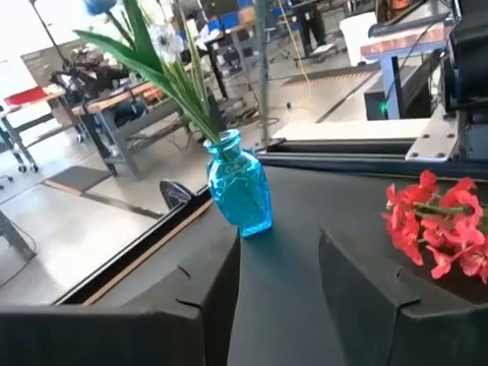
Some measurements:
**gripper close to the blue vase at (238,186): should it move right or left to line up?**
left

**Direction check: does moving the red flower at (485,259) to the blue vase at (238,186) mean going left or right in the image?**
left

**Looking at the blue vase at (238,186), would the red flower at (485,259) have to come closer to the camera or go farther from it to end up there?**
farther

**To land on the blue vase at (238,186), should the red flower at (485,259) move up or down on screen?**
up

